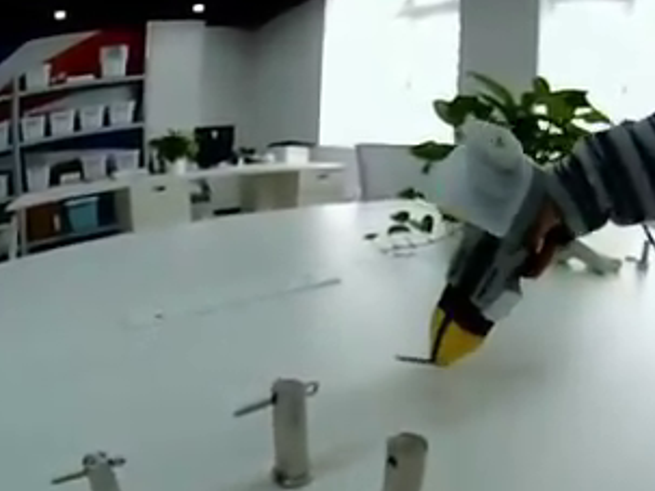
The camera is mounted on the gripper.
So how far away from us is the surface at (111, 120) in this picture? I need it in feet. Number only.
15.7
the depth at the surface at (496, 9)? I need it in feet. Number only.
8.8
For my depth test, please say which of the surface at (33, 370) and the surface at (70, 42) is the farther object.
surface at (70, 42)
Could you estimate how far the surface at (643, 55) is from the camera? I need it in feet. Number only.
6.4
